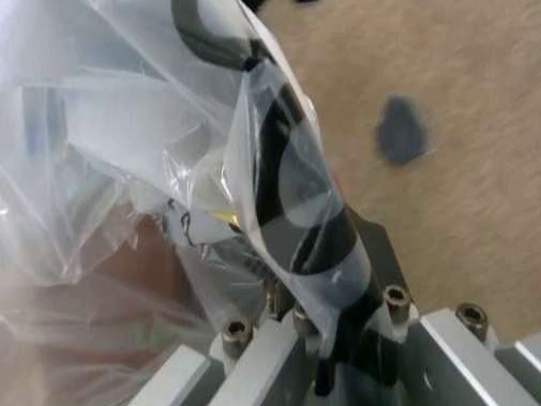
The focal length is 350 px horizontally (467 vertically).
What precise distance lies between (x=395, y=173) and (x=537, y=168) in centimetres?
12.6

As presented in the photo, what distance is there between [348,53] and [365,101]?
0.177 feet

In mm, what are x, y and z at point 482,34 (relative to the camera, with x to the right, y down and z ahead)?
(212, -126, 337)

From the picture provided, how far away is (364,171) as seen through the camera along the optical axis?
0.392 meters

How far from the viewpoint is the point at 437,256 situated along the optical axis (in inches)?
13.15

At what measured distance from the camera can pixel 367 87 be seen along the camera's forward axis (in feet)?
1.311

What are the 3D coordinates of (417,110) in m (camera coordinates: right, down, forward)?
(0.156, -0.073, 0.364)

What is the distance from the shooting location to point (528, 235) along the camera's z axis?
292 millimetres

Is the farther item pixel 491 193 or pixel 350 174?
pixel 350 174

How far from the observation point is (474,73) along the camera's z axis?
33.7 cm

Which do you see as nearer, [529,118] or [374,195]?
[529,118]

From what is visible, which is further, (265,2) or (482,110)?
(265,2)

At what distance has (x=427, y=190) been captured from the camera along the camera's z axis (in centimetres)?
34.9

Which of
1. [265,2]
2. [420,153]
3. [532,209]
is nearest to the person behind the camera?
[532,209]

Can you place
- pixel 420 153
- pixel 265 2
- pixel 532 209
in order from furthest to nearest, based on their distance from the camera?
1. pixel 265 2
2. pixel 420 153
3. pixel 532 209

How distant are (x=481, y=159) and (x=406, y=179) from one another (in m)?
0.071

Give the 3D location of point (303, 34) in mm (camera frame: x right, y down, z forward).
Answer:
(44, -165, 459)

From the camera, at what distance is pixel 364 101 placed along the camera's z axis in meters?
0.399

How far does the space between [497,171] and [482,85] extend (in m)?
0.067

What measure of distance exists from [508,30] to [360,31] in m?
0.154

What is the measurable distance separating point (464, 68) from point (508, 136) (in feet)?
0.225

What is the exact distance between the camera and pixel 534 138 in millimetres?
301

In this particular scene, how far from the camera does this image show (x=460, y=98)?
0.342 m
